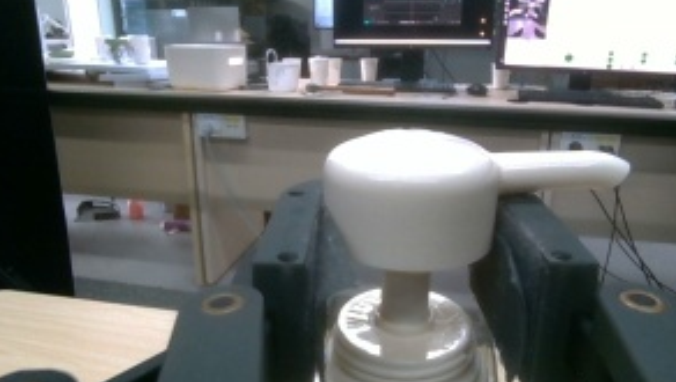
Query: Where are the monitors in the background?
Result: On the long desk
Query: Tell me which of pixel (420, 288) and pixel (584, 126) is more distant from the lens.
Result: pixel (584, 126)
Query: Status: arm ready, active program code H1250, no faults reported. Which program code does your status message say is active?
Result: H1250
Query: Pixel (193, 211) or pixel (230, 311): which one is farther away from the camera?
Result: pixel (193, 211)
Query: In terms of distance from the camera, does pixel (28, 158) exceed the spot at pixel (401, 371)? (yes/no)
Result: yes
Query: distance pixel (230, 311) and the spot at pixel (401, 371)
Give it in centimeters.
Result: about 2.8 cm
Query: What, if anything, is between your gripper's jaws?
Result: A bottle with a white pump top is between the dark jaws.
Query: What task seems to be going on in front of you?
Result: Handling a pump bottle
